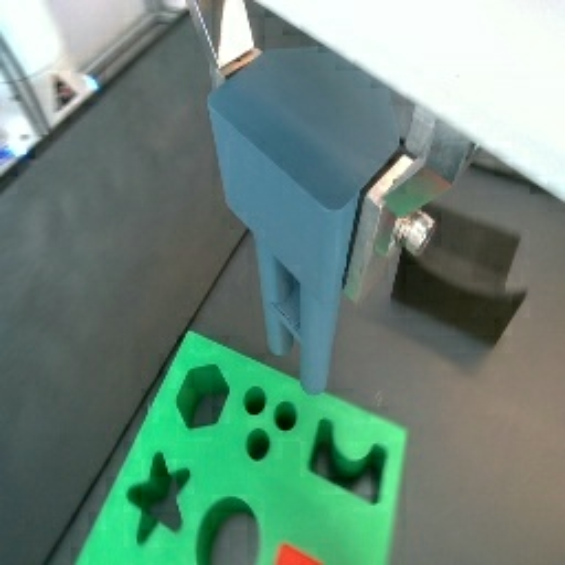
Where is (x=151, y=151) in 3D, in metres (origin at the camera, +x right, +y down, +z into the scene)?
(-0.152, -0.122, 0.420)

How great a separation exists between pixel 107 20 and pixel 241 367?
2.674 feet

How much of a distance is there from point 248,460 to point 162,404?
96 mm

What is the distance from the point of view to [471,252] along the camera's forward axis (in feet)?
1.42

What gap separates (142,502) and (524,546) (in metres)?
0.34

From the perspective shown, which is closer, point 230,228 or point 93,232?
point 93,232

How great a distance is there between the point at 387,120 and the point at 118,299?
1.105 ft

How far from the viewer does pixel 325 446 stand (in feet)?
1.12

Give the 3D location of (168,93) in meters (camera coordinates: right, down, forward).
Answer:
(-0.137, -0.183, 0.440)

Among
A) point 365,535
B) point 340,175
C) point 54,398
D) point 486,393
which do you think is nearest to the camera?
point 340,175

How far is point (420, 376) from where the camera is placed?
380mm

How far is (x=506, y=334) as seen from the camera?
0.39m

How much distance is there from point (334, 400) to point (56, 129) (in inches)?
14.10

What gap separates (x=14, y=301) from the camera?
32.6 cm

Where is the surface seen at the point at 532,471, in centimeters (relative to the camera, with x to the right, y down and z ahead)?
(24.5, 13.3, 32.6)

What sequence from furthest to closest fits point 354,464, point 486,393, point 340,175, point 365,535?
point 486,393, point 354,464, point 365,535, point 340,175

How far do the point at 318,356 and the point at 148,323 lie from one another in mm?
264

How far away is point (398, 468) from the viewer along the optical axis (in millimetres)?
292

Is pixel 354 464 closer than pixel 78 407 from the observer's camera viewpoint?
Yes

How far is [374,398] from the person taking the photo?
373 millimetres

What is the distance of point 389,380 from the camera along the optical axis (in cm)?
38.0

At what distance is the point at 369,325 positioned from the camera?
0.41 meters

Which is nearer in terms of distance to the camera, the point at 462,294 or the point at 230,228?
the point at 462,294
